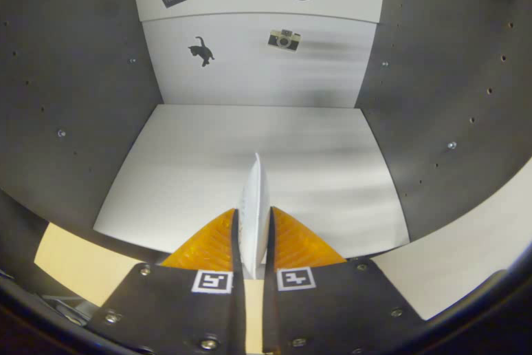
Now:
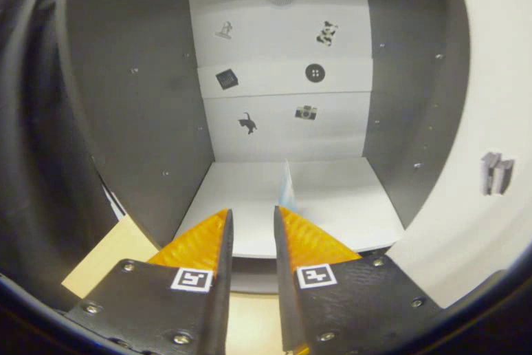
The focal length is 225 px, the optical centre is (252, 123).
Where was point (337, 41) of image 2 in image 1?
out of view
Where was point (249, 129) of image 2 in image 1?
[204, 60]
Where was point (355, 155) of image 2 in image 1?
[347, 105]
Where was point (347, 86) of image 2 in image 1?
[344, 10]
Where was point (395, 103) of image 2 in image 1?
[418, 41]
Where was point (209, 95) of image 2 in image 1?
[150, 16]
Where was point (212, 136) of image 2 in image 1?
[157, 73]
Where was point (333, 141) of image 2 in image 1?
[318, 83]
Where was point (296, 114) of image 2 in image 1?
[270, 41]
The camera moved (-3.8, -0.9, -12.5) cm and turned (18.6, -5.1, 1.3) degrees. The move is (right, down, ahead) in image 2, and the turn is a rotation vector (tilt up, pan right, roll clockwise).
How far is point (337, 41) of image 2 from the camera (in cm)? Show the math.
Match in image 1: out of view, so can't triangulate
Estimated depth ≈ 38.7 cm
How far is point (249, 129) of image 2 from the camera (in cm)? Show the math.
Match in image 1: (204, 60)
Lens distortion: too large to triangulate
Estimated depth ≈ 48.4 cm
